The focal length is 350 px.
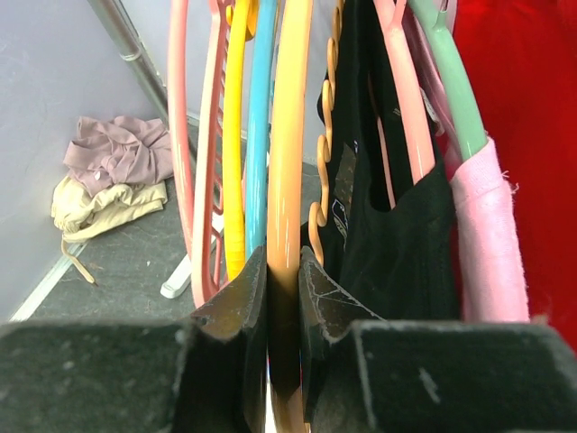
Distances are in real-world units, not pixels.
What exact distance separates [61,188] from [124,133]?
0.168 metres

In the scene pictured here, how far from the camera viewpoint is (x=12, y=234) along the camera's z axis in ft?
2.150

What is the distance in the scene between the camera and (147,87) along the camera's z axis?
1.344 feet

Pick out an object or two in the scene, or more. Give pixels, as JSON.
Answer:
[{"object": "orange hanger", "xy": [288, 136]}]

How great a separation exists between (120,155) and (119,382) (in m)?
0.779

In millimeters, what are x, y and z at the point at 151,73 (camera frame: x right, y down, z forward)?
(-156, -164, 398)

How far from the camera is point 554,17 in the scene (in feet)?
0.666

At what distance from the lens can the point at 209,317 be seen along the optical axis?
77mm

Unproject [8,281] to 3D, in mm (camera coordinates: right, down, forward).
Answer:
(-546, 125, 679)

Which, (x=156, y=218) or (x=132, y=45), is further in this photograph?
(x=156, y=218)

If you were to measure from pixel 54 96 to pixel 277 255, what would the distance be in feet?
2.336

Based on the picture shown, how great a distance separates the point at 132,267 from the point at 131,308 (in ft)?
0.269

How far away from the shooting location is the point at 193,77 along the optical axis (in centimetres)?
73.1

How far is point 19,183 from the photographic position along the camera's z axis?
636mm

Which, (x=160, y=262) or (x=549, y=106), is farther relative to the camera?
(x=160, y=262)

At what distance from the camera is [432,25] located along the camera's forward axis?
177mm

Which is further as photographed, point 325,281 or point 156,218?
point 156,218

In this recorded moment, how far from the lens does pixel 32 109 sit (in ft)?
2.006
